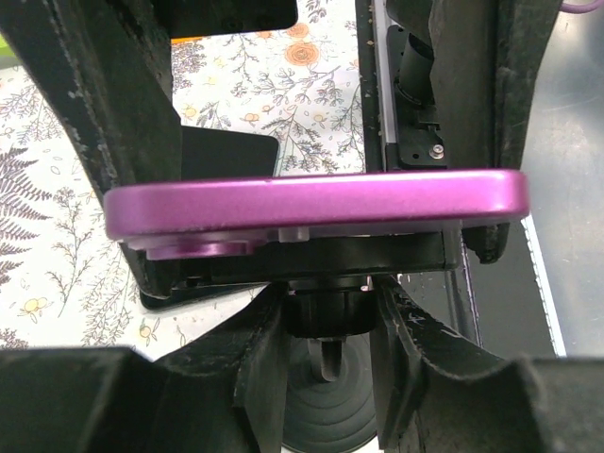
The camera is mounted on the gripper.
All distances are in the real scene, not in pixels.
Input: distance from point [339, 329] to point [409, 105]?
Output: 34.5 cm
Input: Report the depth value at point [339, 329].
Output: 11.5 cm
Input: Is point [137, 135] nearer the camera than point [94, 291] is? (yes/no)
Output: Yes
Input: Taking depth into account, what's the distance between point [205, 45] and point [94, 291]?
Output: 29.2 cm
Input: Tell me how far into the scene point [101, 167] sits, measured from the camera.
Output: 8.2 cm
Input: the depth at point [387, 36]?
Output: 45.3 cm
